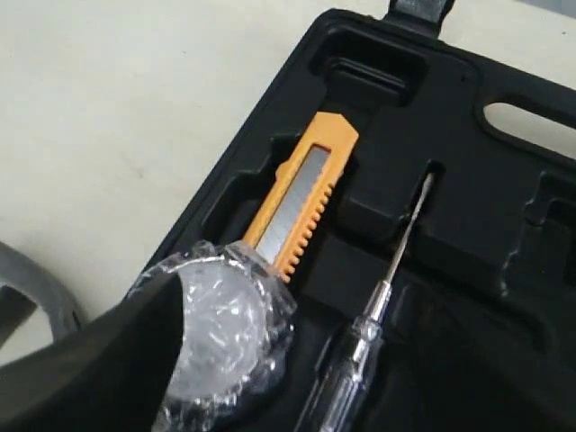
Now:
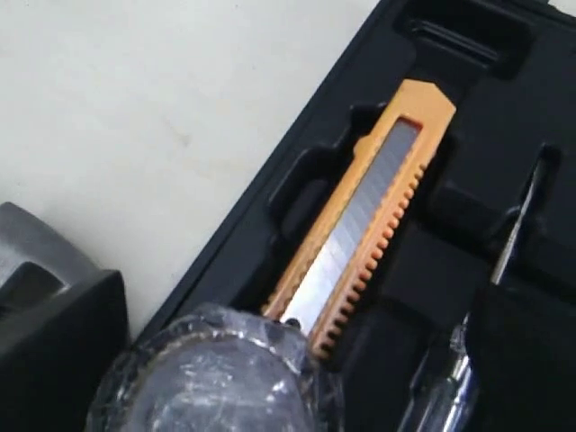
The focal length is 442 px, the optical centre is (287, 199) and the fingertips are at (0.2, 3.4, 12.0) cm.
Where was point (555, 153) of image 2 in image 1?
[442, 167]
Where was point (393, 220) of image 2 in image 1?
[307, 231]
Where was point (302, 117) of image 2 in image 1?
[231, 148]
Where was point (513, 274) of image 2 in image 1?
[408, 269]
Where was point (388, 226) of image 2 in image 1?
[302, 237]
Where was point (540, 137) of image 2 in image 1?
[427, 155]
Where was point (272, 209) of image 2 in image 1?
[205, 230]
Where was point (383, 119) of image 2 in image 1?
[300, 146]
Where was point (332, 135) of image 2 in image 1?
[256, 162]
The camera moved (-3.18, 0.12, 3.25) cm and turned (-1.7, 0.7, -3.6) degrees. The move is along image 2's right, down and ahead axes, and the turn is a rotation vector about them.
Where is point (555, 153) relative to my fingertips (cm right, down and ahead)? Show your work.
Same point in image 1: (442, 167)
Lens distortion: small
Without the rotation = (442, 167) rotated by (1.7, -0.7, 3.6) degrees = (438, 164)
Disparity in x = 438 − 555 = -117 px
Pixels from centre = 438 − 287 = 151 px
Depth = (focal length × move right − pixels from centre × move ahead) / disparity = (442 × (-3.18) − 151 × 3.25) / (-117) = (-1405.56 − 490.75) / (-117) = -1896.31 / (-117) = 16.2 cm
Right of the camera = (x − centre x) × depth / focal length = (555 − 287) × 16.2 / 442 = 9.8 cm
Down from the camera = (y − centre y) × depth / focal length = (153 − 199) × 16.2 / 442 = -1.7 cm
From the fingertips = (right, down, depth) − fingertips = (9.8, -1.7, 16.2) − (0.2, 3.4, 12.0) = (9.6, -5.1, 4.2) cm
Is that point where the fingertips would close? no
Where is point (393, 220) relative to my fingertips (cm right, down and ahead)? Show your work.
Same point in image 1: (307, 231)
Lens distortion: small
Without the rotation = (307, 231) rotated by (1.7, -0.7, 3.6) degrees = (300, 219)
Disparity in x = 300 − 393 = -93 px
Pixels from centre = 300 − 287 = 13 px
Depth = (focal length × move right − pixels from centre × move ahead) / disparity = (442 × (-3.18) − 13 × 3.25) / (-93) = (-1405.56 − 42.25) / (-93) = -1447.81 / (-93) = 15.6 cm
Right of the camera = (x − centre x) × depth / focal length = (393 − 287) × 15.6 / 442 = 3.7 cm
Down from the camera = (y − centre y) × depth / focal length = (220 − 199) × 15.6 / 442 = 0.7 cm
From the fingertips = (right, down, depth) − fingertips = (3.7, 0.7, 15.6) − (0.2, 3.4, 12.0) = (3.5, -2.7, 3.6) cm
Is that point where the fingertips would close? no
